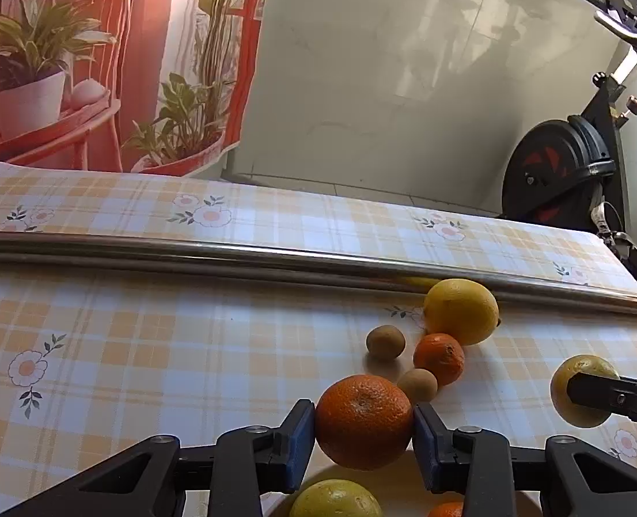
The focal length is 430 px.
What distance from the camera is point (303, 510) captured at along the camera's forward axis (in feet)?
0.576

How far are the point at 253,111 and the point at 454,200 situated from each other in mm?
846

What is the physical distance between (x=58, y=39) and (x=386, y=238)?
23.36 inches

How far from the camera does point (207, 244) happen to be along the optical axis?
33.7 cm

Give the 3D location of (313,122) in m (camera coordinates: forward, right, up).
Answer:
(1.398, -0.022, 0.456)

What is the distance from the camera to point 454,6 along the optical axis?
46.83 inches

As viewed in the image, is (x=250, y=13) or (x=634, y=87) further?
(x=634, y=87)

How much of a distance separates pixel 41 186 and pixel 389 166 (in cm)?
128.6

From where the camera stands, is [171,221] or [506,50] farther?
[506,50]

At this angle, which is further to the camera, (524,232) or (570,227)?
(570,227)

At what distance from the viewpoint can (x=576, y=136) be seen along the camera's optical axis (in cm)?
109.6

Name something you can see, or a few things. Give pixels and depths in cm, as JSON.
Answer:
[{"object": "bench", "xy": [139, 334], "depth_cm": 28.7}, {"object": "plate", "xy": [404, 486], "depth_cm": 22.1}, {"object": "pole", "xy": [196, 259], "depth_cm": 33.2}]

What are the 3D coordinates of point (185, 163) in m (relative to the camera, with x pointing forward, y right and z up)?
(1.028, -0.333, 0.241)

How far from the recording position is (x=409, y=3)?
1.176 metres

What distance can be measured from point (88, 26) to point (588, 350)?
0.841 m

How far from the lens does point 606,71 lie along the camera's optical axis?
130.6 cm

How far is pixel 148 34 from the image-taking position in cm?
71.2

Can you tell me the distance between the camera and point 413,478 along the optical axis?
0.222m
